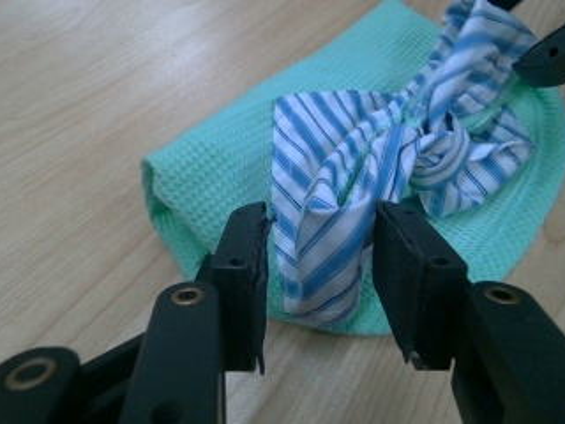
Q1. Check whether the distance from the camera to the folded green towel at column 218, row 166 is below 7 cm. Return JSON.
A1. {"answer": false}

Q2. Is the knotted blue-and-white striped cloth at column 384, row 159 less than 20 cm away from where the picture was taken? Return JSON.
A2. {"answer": true}

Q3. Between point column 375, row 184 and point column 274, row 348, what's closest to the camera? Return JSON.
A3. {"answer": "point column 375, row 184"}

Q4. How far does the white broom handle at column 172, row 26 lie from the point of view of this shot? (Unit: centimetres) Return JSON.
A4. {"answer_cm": null}

